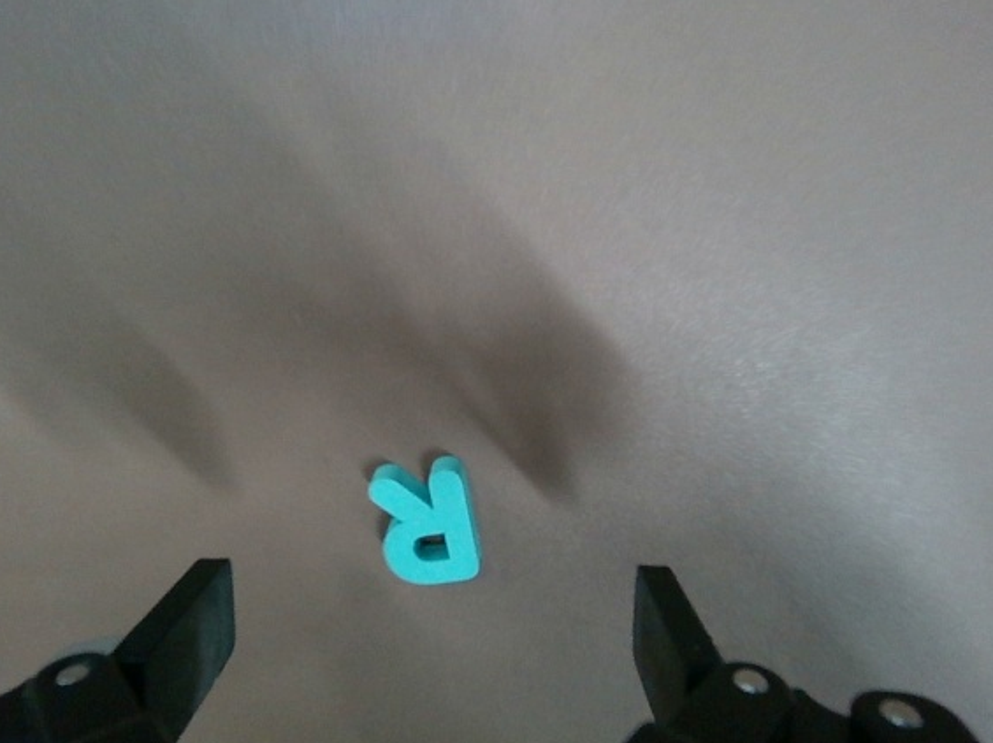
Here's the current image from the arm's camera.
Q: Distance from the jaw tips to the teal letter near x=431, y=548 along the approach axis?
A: 25 millimeters.
